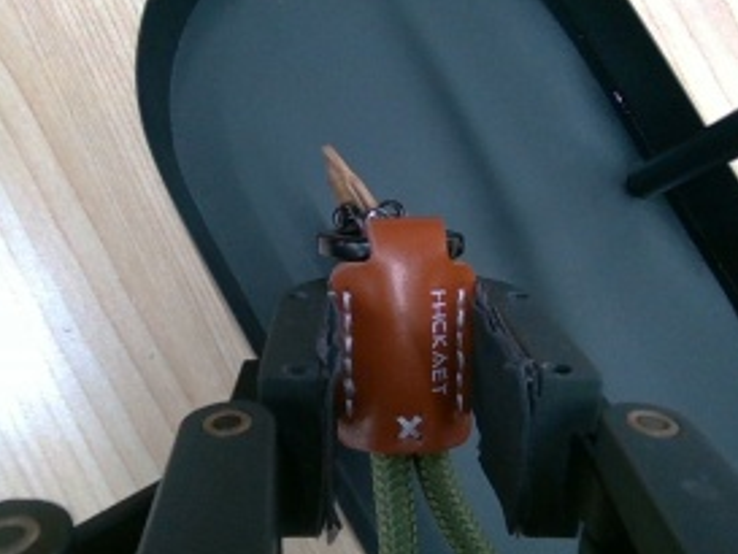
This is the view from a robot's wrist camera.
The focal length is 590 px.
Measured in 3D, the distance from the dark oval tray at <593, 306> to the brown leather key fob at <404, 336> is 0.144m.
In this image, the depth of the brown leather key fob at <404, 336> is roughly 0.084m.
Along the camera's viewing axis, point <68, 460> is 0.200m out.
